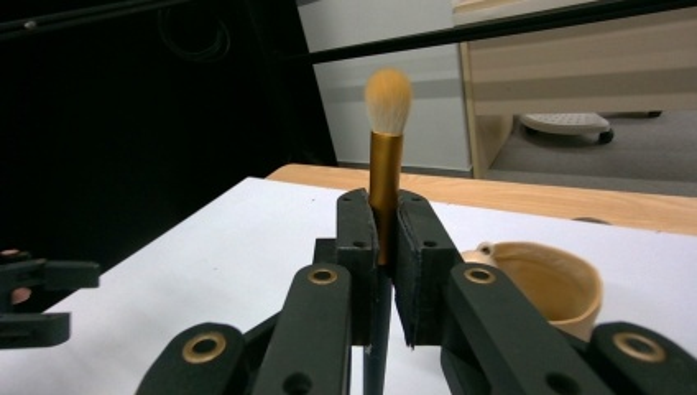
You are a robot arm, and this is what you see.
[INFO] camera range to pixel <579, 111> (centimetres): 124.4
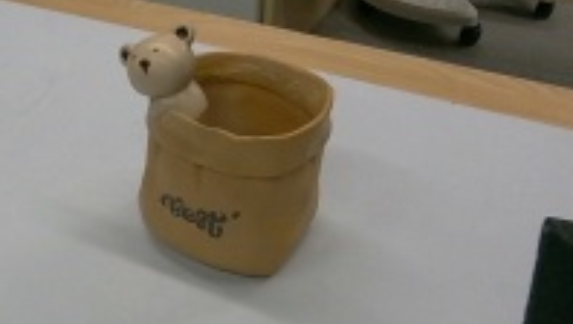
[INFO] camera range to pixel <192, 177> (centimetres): 25.5
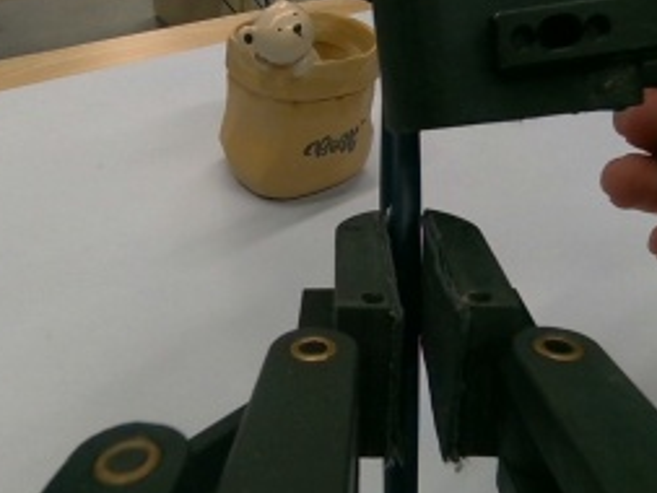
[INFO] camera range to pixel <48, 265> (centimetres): 26.1
